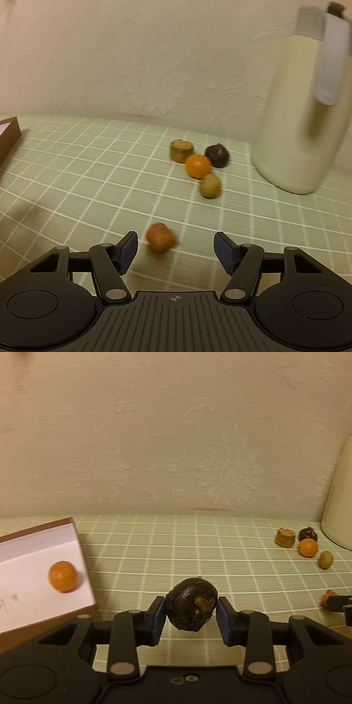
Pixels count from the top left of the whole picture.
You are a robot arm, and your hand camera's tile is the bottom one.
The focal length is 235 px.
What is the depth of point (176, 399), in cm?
35.7
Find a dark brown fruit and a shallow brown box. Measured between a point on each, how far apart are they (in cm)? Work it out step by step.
Dark brown fruit: at (192, 603), depth ~ 13.5 cm
Shallow brown box: at (22, 560), depth ~ 30.6 cm
Gap across the image ~ 27.6 cm
Depth gap = 30.6 - 13.5 = 17.1 cm
Total distance = sqrt(gap across the image**2 + depth gap**2) = sqrt(27.6**2 + 17.1**2) = 32.5 cm
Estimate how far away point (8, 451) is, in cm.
36.5
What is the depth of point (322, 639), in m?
0.08
